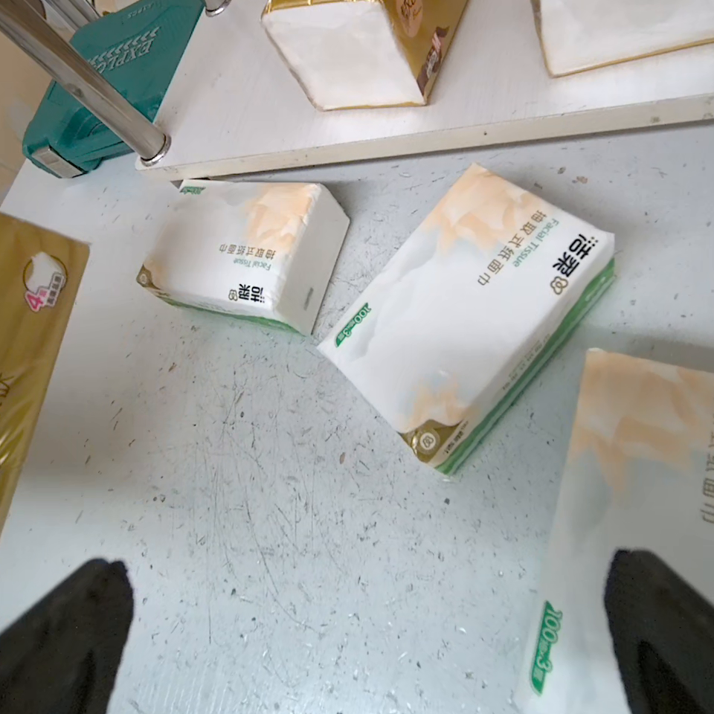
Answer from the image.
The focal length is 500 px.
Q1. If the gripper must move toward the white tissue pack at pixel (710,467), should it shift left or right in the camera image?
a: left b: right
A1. b

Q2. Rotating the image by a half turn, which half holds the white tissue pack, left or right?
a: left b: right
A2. a

